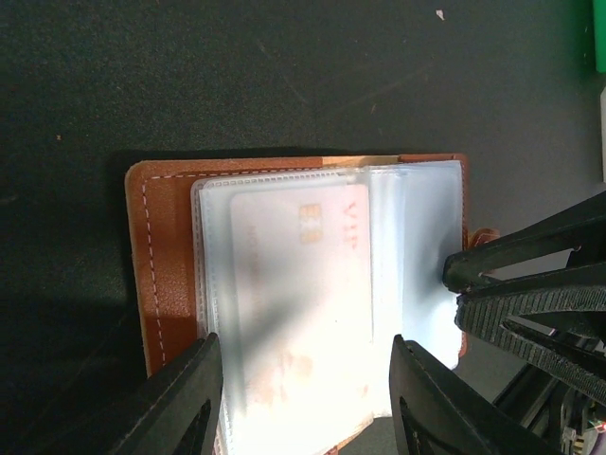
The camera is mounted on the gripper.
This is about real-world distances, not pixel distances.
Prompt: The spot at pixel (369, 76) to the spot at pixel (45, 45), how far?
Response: 10.2 cm.

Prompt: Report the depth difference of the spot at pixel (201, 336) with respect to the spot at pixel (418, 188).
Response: -5.2 cm.

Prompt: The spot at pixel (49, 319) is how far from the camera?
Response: 7.8 cm.

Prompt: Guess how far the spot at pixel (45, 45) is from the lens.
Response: 7.4 cm.

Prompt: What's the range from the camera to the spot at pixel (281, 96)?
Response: 11.2 cm.

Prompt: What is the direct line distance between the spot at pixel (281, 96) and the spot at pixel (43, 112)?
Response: 6.2 cm.

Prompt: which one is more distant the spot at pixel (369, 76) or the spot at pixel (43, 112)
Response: The spot at pixel (369, 76).

